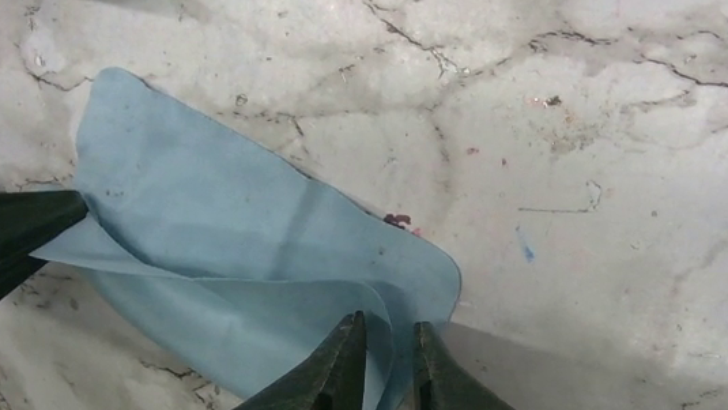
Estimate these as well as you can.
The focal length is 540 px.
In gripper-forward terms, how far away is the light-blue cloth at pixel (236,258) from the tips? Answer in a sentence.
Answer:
Only counting the approach direction, the light-blue cloth is forward of the fingertip plane by 2.9cm.
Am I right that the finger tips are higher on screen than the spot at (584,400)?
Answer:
Yes.
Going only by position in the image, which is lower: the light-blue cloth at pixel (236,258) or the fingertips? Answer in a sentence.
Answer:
The fingertips are lower in the image.
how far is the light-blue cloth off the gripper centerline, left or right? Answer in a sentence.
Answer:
Centering the tool tip on the light-blue cloth calls for a sideways translation of 4.8cm left.
